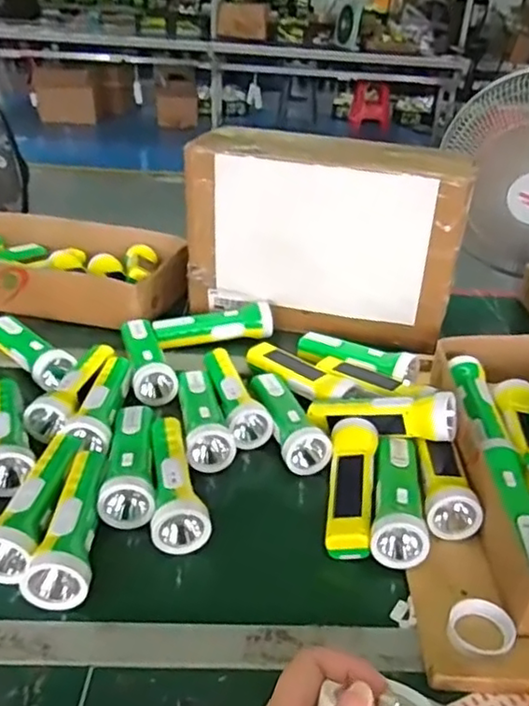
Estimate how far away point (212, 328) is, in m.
0.89
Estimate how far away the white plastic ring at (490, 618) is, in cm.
52.4
